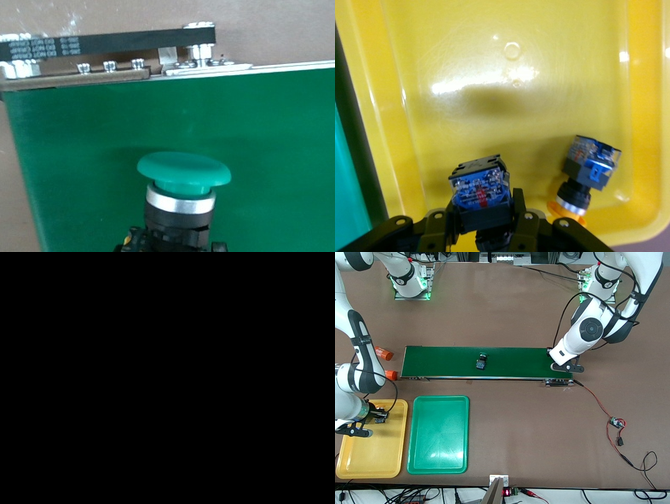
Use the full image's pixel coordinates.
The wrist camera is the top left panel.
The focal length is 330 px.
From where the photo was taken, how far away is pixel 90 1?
23.0 cm

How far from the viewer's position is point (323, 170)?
188 millimetres

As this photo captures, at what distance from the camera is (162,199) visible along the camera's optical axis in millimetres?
133

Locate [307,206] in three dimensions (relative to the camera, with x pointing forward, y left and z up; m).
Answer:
(0.193, -0.085, -0.049)

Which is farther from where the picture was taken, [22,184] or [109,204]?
[22,184]

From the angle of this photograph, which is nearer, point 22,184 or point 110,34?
point 110,34

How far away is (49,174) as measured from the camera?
7.55 inches

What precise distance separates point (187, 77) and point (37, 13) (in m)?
0.124

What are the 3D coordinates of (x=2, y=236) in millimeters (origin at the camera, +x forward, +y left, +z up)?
(275, 134, -90)

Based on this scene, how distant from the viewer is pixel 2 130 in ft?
0.827

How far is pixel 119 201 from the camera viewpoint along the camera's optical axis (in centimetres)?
19.4

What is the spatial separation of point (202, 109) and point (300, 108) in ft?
0.180

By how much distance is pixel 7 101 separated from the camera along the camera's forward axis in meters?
0.181

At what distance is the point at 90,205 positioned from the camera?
195mm

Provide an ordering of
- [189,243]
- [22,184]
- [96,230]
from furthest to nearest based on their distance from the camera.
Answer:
1. [22,184]
2. [96,230]
3. [189,243]

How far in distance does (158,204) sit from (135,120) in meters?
0.059

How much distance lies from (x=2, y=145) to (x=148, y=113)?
137 mm

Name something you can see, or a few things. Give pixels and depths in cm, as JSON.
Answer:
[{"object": "green button", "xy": [182, 184], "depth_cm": 13.6}]
